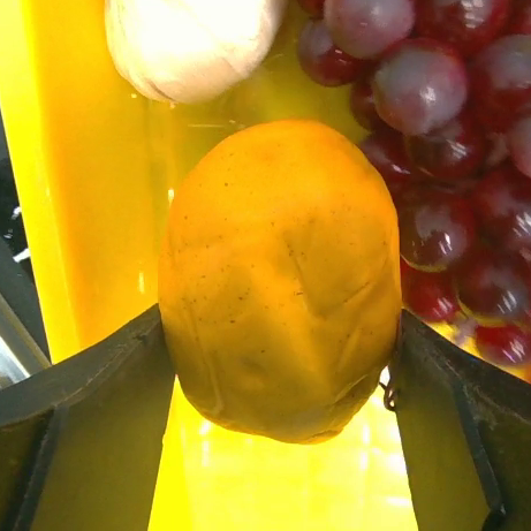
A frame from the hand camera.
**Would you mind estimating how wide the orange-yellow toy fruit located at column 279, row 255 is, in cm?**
5.5 cm

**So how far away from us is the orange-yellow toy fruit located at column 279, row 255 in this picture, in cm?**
10.4 cm

